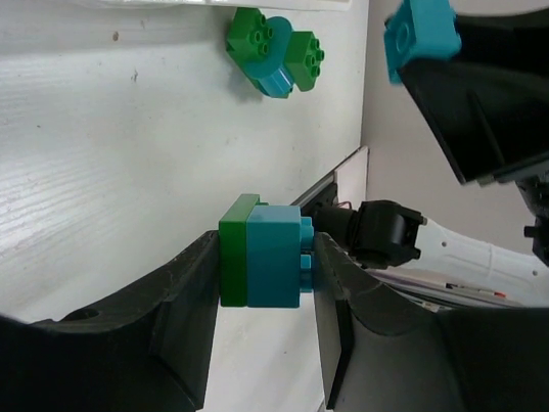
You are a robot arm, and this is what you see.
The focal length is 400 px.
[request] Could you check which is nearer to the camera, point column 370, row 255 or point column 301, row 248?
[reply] point column 301, row 248
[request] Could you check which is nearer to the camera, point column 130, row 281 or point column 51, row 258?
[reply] point column 51, row 258
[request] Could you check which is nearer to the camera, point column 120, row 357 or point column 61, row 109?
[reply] point column 120, row 357
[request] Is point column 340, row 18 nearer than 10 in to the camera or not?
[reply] no
